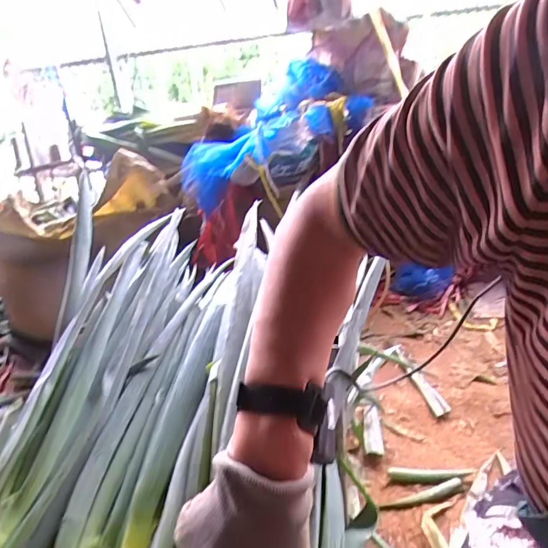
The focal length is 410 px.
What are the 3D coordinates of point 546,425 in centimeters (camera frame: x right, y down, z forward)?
(15.3, 8.5, 23.1)

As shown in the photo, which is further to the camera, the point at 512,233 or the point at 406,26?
the point at 406,26

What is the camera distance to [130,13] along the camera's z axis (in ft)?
5.170

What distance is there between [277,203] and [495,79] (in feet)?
3.611

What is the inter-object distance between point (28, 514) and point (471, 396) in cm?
90.2

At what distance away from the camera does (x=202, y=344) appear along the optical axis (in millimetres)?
523

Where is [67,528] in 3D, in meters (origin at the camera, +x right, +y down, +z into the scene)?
(-0.183, 0.225, 0.366)

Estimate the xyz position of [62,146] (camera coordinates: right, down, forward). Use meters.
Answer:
(-1.001, -0.607, 1.957)

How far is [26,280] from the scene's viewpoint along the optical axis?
1.184m

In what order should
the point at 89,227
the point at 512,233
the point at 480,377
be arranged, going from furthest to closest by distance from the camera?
1. the point at 480,377
2. the point at 89,227
3. the point at 512,233

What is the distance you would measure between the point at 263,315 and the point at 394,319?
975mm

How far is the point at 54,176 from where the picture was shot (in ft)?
6.018

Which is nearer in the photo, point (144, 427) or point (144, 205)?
point (144, 427)

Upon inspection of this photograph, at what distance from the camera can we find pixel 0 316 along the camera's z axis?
141.7 cm

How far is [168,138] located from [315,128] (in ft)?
1.747

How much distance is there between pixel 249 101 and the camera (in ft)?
5.786

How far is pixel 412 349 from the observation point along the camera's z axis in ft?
3.718

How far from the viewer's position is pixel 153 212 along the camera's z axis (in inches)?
50.44

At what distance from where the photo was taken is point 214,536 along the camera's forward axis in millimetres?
291

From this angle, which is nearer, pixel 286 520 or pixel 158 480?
pixel 286 520

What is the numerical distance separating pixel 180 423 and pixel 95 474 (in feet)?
0.303

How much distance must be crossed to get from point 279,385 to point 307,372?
25mm

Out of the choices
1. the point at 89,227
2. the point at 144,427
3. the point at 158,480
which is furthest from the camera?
the point at 89,227
